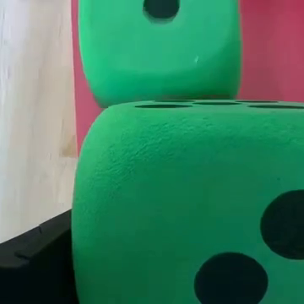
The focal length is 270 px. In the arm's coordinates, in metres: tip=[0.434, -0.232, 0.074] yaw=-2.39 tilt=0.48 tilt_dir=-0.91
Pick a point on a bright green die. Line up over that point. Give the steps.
Bright green die: pixel (227, 202)
Going straight down, the gripper lands at: (216, 202)
Offset right in the image ≈ -0.004 m
Offset up in the image ≈ 0.001 m
Image right, in the arm's axes = (cos(yaw), sin(yaw)) = (cos(-2.39), sin(-2.39)) = (-0.731, -0.683)
Image up, in the arm's axes = (-sin(yaw), cos(yaw)) = (0.683, -0.731)
Move = offset right × image right + offset up × image up = -0.004 × (-0.731, -0.683) + 0.001 × (0.683, -0.731) = (0.004, 0.002) m
New position = tip + move = (0.434, -0.232) + (0.004, 0.002) = (0.438, -0.230) m
Distance to move = √(0.004² + 0.002²) = 0.004 m
Lined up before the move (within 0.02 m)? 0.004 < 0.02, so yes
